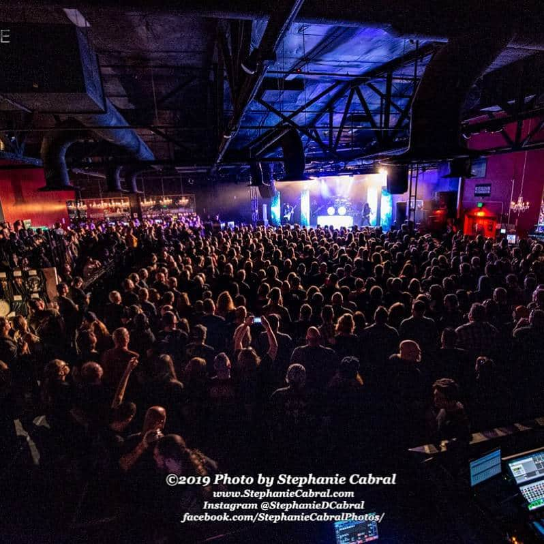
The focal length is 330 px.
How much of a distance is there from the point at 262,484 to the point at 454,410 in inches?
71.3

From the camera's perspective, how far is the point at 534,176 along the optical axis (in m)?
11.3

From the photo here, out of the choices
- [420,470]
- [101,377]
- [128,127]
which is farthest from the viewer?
[128,127]

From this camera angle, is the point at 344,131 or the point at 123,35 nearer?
the point at 123,35

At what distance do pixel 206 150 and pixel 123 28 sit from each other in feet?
21.8

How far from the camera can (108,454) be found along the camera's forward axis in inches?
112

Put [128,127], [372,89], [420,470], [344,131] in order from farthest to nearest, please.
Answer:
[344,131], [372,89], [128,127], [420,470]

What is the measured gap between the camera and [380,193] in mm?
21375

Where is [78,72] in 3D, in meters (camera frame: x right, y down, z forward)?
(-1.81, -1.87, 3.10)

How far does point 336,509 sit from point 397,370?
1366 mm

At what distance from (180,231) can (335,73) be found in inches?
389

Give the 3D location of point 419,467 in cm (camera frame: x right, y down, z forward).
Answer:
(119, 157, 267)

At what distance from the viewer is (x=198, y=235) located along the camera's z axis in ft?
43.6

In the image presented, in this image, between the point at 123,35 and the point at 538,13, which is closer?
the point at 538,13

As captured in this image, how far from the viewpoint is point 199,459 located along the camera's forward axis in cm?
236

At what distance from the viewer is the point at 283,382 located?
3.77 m

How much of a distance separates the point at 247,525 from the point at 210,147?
28.7ft

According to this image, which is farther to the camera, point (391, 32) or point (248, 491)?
point (248, 491)

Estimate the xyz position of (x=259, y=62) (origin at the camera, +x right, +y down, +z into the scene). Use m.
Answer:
(-0.09, -1.44, 2.27)

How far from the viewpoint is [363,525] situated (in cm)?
238

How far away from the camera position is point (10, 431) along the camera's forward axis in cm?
339

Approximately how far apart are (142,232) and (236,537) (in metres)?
13.6

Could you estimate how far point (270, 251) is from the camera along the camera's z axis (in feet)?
31.5
